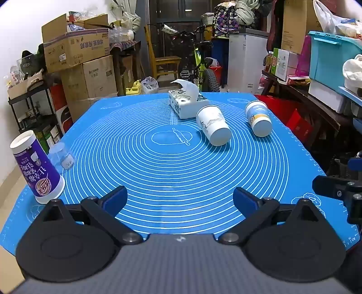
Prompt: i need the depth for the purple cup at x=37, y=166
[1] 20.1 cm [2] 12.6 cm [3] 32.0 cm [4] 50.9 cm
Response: [1]

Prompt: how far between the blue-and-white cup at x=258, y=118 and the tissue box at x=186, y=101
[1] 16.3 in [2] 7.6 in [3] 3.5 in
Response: [2]

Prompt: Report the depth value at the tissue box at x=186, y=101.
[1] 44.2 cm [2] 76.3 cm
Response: [1]

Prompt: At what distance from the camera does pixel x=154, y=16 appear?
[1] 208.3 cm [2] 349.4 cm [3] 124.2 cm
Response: [1]

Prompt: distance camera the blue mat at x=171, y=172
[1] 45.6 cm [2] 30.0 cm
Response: [2]

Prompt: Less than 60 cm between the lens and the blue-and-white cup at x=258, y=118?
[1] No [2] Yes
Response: [2]

